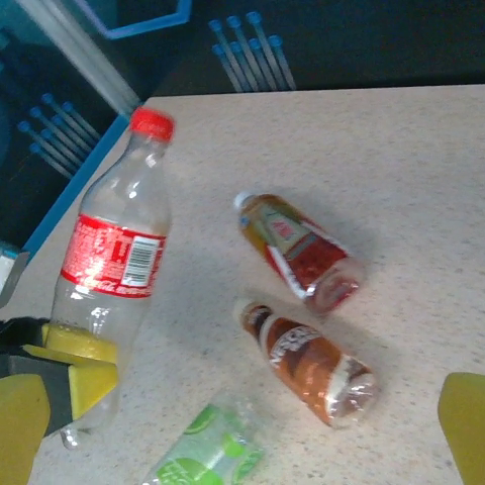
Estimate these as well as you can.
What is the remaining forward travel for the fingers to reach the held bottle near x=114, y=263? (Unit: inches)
About 6.3in.
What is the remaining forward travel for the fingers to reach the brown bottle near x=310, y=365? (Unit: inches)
About 7.0in.
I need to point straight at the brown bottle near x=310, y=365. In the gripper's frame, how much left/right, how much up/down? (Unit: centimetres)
Go 5.9cm to the right and 15.8cm down.
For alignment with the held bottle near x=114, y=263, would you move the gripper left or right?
The held bottle near x=114, y=263? left.
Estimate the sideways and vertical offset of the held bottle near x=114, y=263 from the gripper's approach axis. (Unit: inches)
Go 3.2in to the left and 2.1in down.
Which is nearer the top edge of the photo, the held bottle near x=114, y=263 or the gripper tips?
The held bottle near x=114, y=263 is closer to the top edge than the gripper tips.
